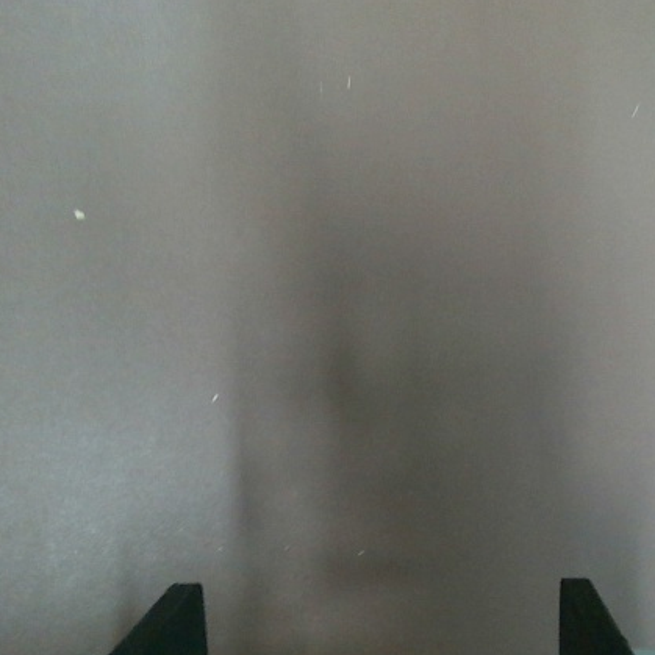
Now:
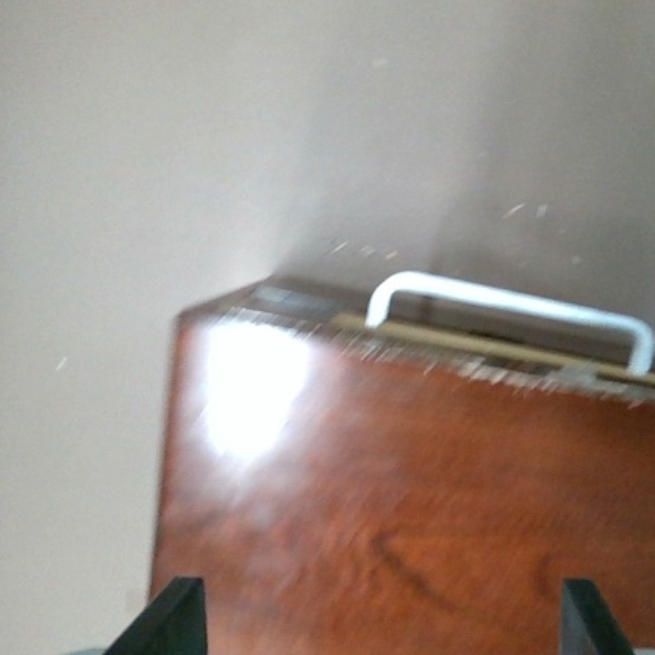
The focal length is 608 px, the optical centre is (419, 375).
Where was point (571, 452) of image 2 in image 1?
out of view
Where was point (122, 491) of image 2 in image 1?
out of view
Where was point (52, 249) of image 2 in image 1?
out of view
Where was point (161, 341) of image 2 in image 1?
out of view
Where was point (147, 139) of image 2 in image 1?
out of view
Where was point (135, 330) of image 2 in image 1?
out of view
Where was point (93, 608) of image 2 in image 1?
out of view
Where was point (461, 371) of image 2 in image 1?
out of view
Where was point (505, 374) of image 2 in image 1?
out of view
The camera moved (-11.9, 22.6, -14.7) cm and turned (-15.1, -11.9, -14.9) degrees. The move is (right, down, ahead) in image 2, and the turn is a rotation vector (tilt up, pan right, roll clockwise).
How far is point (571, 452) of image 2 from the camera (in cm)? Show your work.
Same point in image 1: out of view, so can't triangulate
Depth ~ 31.1 cm
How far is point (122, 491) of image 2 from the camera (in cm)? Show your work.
Same point in image 1: out of view, so can't triangulate
Depth ~ 53.2 cm
